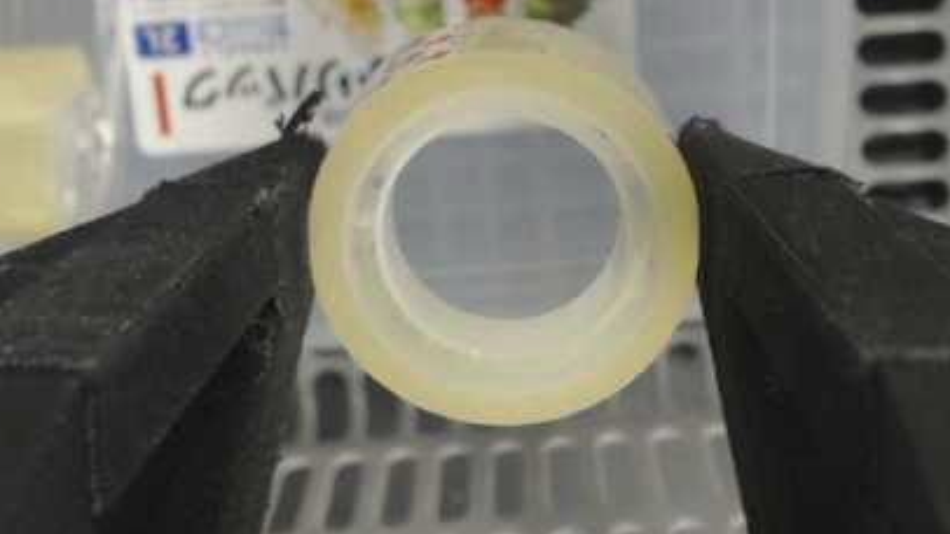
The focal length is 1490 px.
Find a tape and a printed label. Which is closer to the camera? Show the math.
Tape: pixel (494, 73), depth ≈ 14.8 cm
Printed label: pixel (249, 10), depth ≈ 32.6 cm
Depths: 14.8 < 32.6
Closer to the camera: tape
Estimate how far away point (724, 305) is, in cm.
14.3
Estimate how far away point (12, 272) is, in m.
0.113
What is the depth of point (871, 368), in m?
0.095
